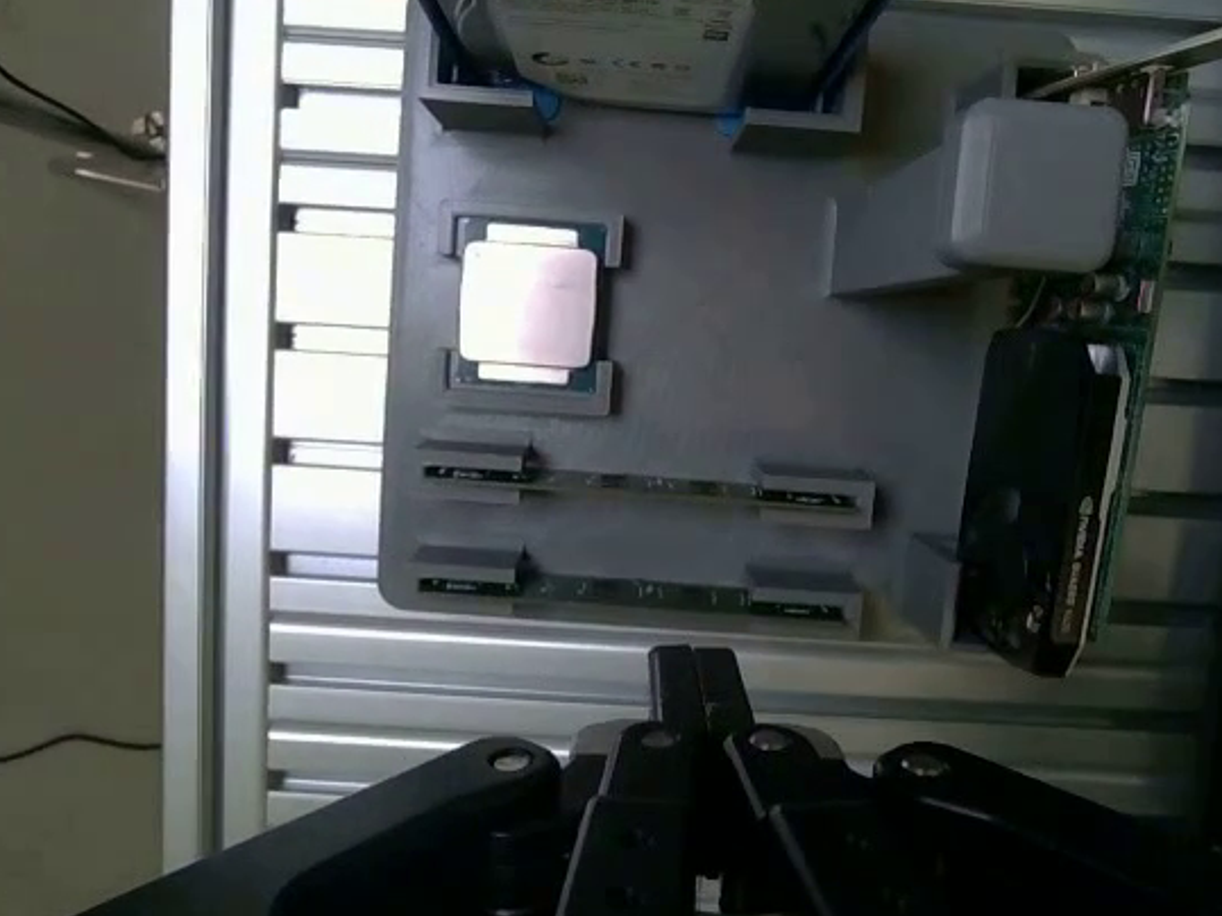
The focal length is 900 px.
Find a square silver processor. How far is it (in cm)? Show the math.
Pixel: (529, 295)
Endpoints: (461, 299), (595, 311)
Span in pixels = sqrt((595 - 461)^2 + (311 - 299)^2) = 135 px
Real span ≈ 4.2 cm
Depth = focal length * real span / span in pixels = 900 * 4.2 / 135 = 28.0 cm
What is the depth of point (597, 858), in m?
0.08
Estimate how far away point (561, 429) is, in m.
0.30
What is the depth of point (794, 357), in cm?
29.7
